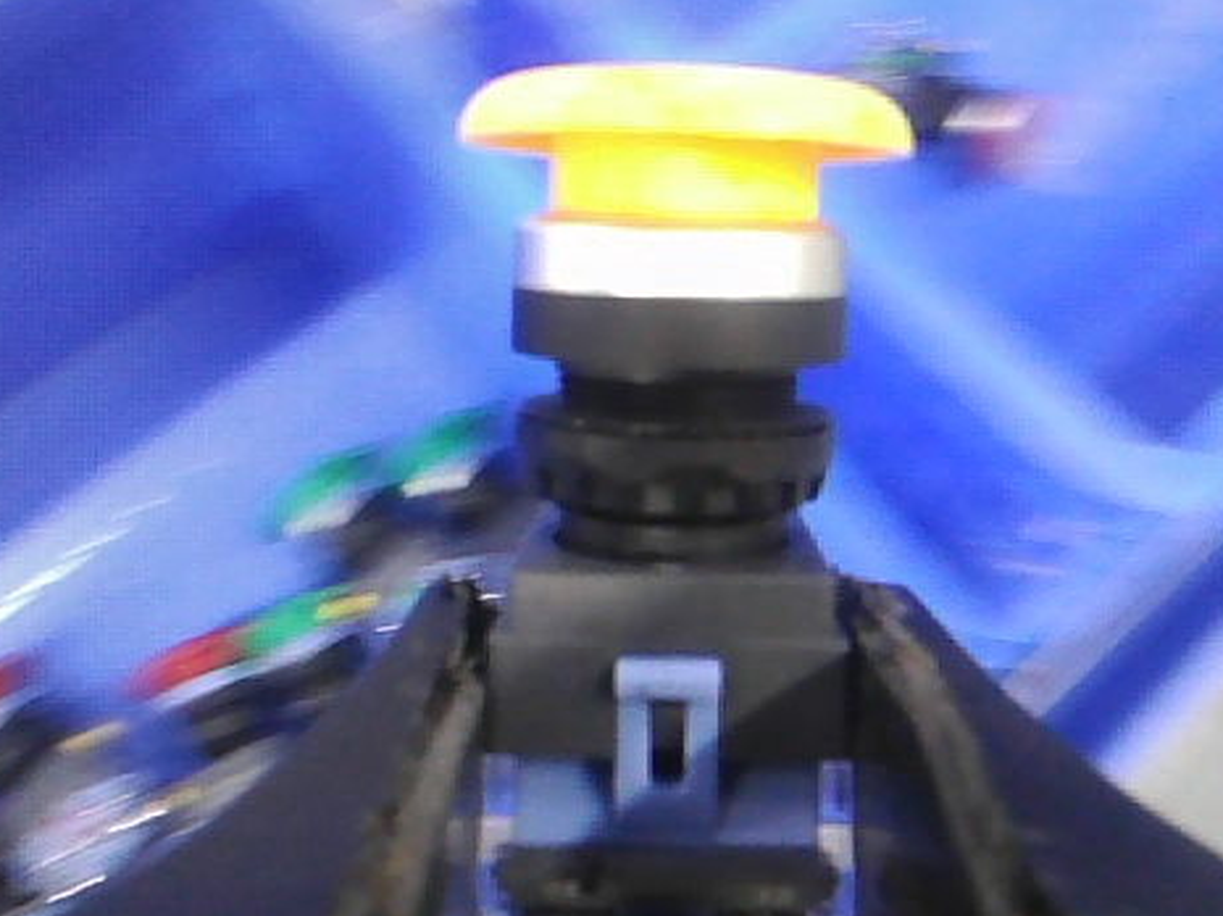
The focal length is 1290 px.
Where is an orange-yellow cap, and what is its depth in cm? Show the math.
Pixel: (650, 146)
Opposite edges: (463, 138), (907, 151)
Size in the image = sqrt((907 - 463)^2 + (151 - 138)^2) = 444 px
Real size ≈ 3.8 cm
Depth = focal length * real size / size in the image = 1290 * 3.8 / 444 = 11.0 cm
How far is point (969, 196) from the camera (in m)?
0.505
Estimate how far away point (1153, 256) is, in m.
0.494
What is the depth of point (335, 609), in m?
0.403
